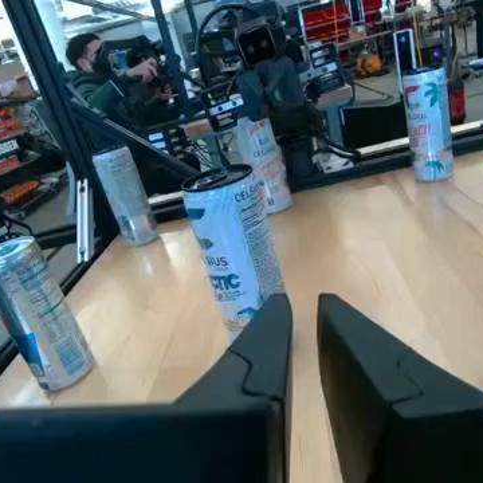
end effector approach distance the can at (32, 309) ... 8.9in
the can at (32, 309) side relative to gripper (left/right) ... left
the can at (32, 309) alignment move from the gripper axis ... 8.1in to the left, 5.0in down
